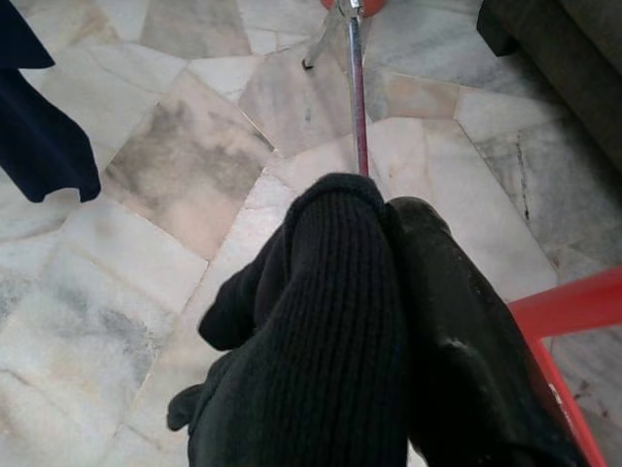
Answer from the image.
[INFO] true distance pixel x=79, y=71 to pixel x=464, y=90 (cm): 91.9
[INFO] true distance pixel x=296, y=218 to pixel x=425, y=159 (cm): 84.0
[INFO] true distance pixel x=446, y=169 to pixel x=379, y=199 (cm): 83.4
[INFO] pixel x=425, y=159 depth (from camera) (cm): 86.4
